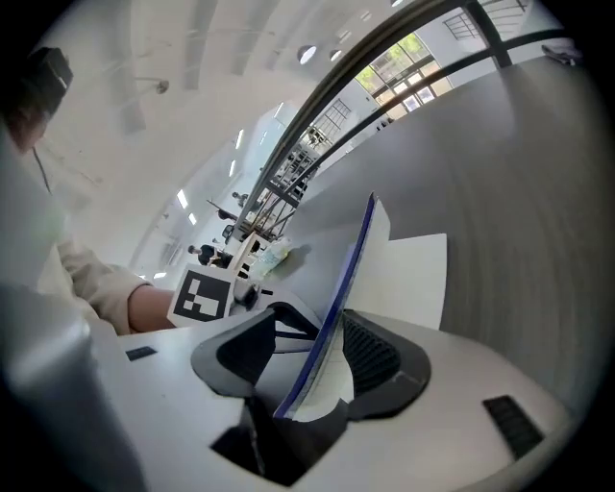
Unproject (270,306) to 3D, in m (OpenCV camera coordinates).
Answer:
(-0.051, 0.086, 0.180)

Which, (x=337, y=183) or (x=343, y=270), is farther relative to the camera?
(x=337, y=183)

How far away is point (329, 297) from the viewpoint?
0.769 ft

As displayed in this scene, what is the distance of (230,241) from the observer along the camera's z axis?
243.5cm

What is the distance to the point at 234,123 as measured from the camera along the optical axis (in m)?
2.432

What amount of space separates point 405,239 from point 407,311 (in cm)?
9.3

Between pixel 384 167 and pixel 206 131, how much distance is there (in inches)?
134.03

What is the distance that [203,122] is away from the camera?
2.008m

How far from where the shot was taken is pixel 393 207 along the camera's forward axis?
22.0cm

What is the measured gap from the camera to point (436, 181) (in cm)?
16.8

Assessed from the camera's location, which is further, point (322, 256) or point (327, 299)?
point (322, 256)

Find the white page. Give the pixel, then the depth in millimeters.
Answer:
(415,270), 142 millimeters

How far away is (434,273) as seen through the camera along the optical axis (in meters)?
0.123

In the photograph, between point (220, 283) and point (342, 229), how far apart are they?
0.246 metres

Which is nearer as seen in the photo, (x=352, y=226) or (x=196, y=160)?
(x=352, y=226)

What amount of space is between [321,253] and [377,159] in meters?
0.288

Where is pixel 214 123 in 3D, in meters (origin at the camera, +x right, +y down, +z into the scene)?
(-1.908, -2.386, 2.162)

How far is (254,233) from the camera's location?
1795 millimetres
